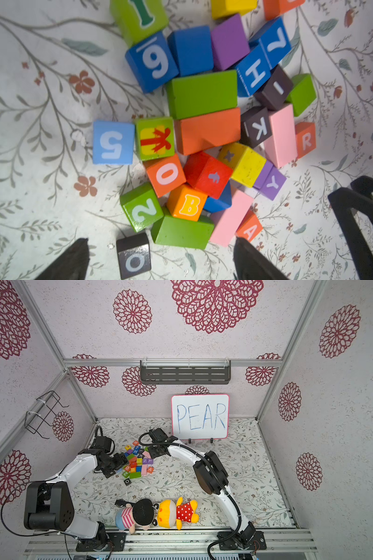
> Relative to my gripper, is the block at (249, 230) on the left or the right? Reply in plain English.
Relative to the end effector, the block at (249, 230) falls on the right.
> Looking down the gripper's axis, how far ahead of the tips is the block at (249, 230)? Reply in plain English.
The axial distance from the jaws to the block at (249, 230) is 0.074m.
